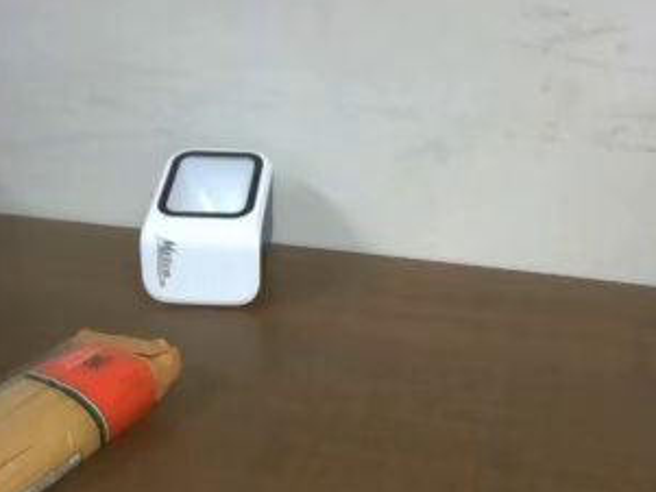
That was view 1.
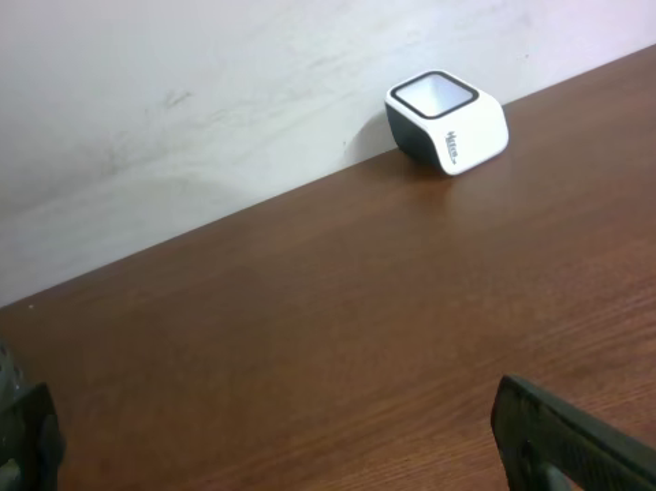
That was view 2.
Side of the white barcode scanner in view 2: right.
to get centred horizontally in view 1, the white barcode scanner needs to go right.
